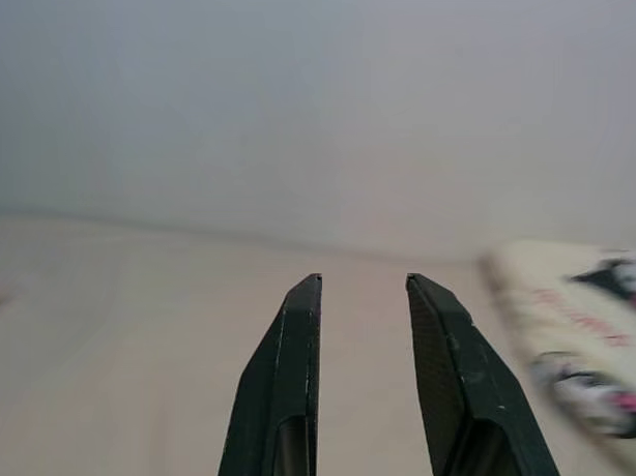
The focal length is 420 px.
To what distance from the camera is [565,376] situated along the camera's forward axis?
55.3cm

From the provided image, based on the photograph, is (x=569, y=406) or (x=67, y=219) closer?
(x=569, y=406)

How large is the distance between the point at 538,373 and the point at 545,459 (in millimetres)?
642

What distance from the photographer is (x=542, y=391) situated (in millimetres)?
591

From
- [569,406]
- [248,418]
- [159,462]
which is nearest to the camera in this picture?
[248,418]

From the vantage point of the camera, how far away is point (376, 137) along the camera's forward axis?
0.83 metres

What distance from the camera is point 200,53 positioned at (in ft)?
2.63

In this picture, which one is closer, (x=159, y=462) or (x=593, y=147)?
(x=159, y=462)

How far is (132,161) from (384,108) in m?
0.54

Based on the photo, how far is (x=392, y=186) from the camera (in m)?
0.87

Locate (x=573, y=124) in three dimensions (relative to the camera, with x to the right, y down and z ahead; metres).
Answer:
(0.495, -0.220, 0.801)

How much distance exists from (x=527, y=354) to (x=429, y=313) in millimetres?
649

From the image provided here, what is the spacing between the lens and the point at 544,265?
0.77m

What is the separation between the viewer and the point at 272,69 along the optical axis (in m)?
0.80

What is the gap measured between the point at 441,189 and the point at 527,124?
0.665 ft

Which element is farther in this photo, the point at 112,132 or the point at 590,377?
the point at 112,132

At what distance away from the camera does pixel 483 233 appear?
89.8cm

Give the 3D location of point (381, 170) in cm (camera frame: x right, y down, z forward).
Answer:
(13.0, -13.9, 85.8)

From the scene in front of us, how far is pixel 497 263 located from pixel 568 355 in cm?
26.7

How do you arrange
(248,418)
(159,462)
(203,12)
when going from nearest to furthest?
(248,418) → (159,462) → (203,12)

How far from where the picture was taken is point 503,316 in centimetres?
75.0

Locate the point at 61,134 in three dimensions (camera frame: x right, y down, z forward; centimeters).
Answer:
(-54.3, -22.1, 88.7)

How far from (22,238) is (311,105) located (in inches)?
25.32
